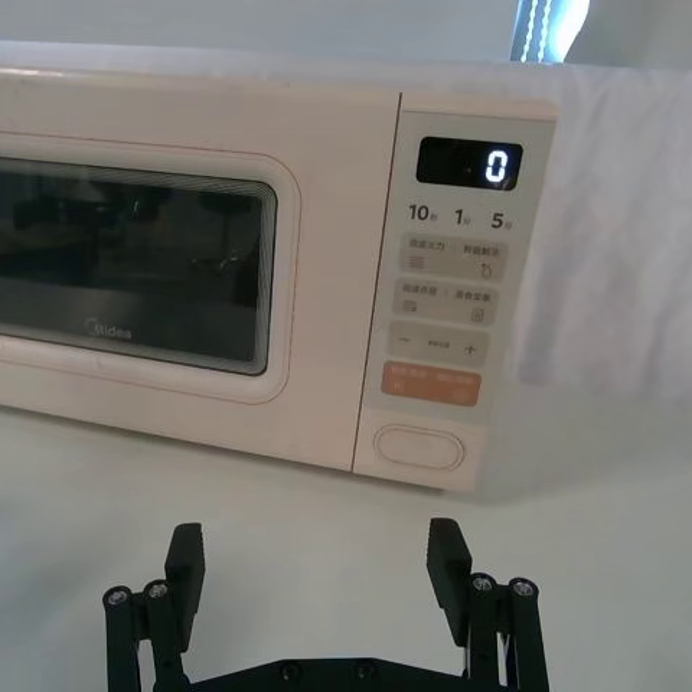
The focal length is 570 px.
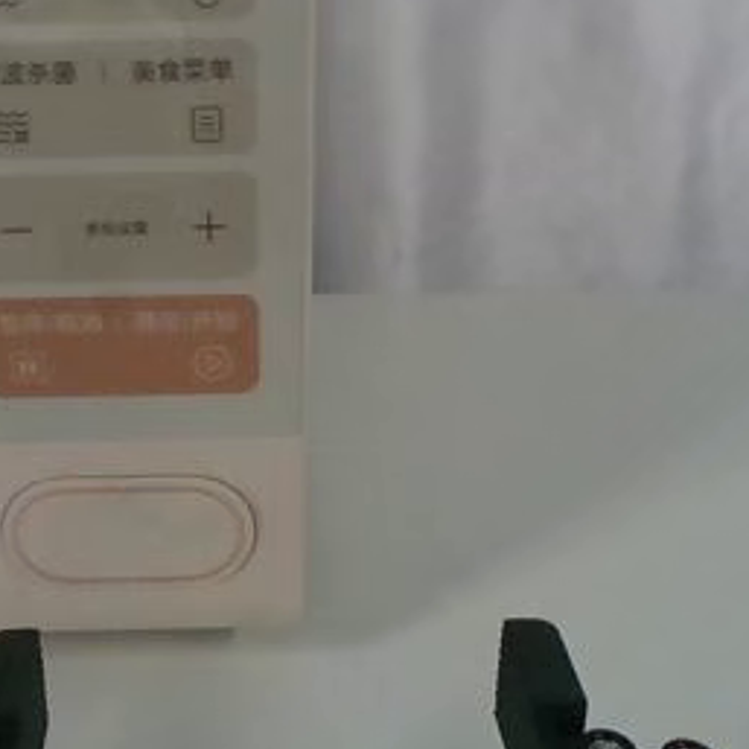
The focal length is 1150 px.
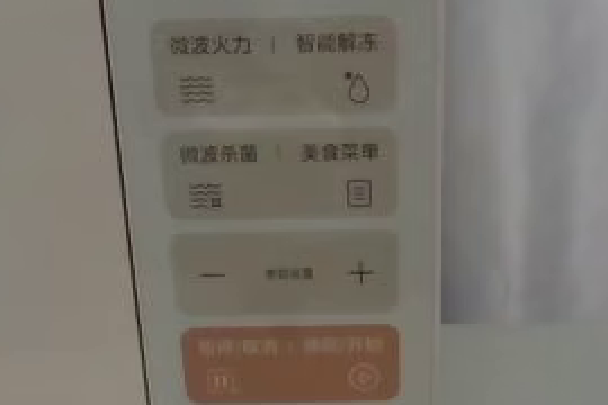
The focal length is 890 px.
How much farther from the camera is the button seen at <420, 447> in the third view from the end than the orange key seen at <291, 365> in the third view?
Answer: 126 mm
